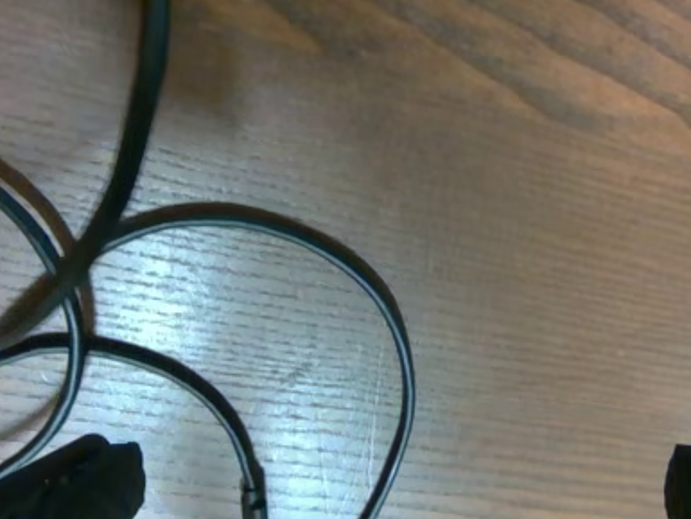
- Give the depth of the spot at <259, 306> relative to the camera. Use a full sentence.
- The picture puts the spot at <259, 306> at a depth of 20.2 cm.
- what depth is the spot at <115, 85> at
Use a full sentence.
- The spot at <115, 85> lies at roughly 17.3 cm from the camera.
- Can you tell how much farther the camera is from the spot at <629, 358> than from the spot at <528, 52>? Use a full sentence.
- The spot at <629, 358> sits deeper in the scene than the spot at <528, 52>, by 5.1 cm.
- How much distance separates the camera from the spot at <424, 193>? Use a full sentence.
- The spot at <424, 193> appears at a camera distance of 19.7 cm.
